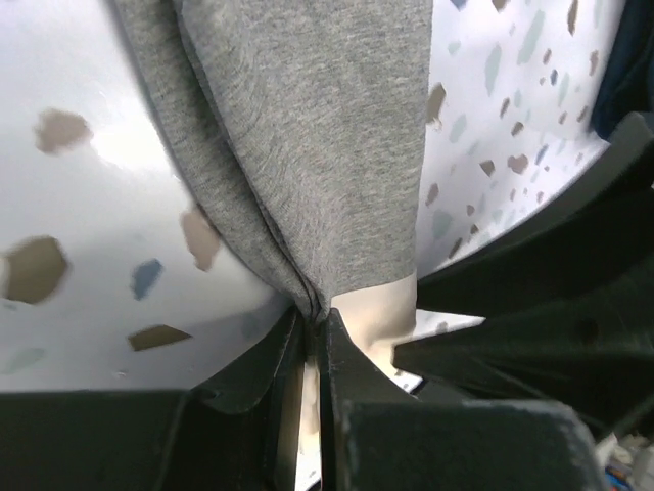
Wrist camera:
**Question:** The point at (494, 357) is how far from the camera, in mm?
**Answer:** Approximately 155 mm.

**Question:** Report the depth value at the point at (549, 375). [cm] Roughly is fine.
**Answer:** About 15 cm from the camera.

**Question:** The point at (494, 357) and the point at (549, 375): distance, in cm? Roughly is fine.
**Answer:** roughly 2 cm

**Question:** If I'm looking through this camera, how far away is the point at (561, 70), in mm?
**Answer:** 221 mm, roughly.

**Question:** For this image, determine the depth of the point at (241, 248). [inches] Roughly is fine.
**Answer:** The point at (241, 248) sits about 4 in away.

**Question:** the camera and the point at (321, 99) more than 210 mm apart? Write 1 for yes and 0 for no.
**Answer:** 0

